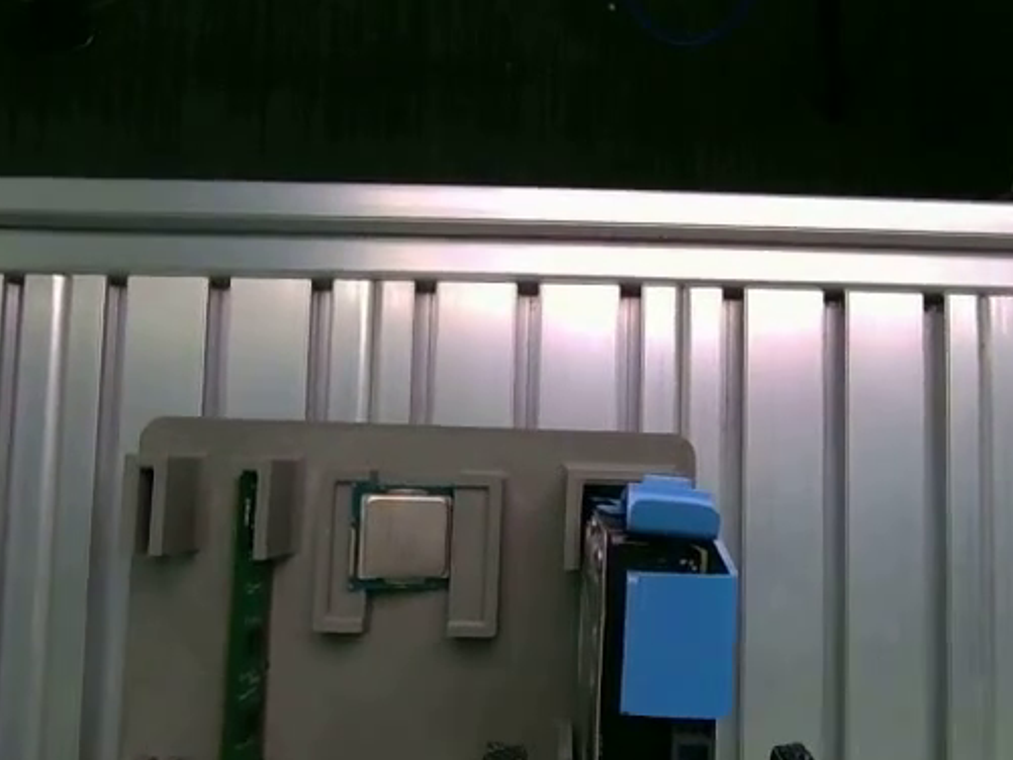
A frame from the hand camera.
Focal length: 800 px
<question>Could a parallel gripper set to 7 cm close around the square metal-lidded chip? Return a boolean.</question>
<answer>true</answer>
